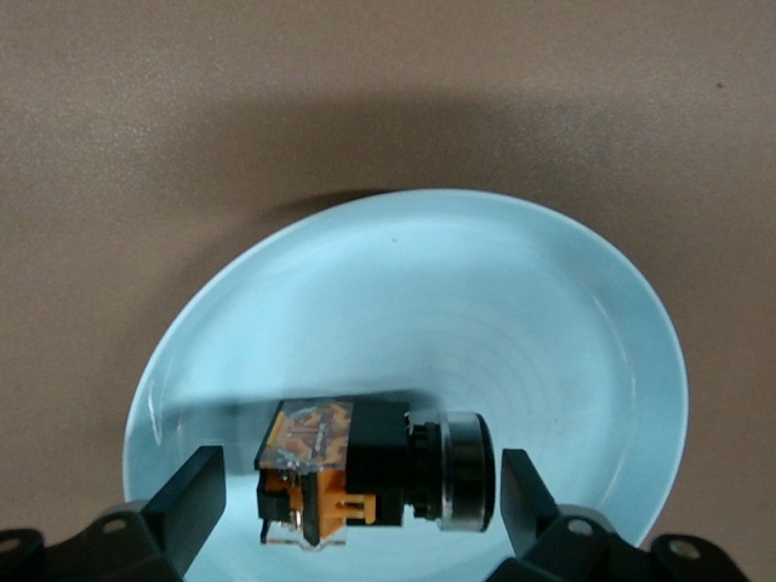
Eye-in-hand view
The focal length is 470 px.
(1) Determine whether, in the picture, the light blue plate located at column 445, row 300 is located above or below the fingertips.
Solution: Above
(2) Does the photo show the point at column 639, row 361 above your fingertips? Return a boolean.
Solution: True
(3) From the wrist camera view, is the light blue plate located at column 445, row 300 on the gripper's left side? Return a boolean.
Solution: False
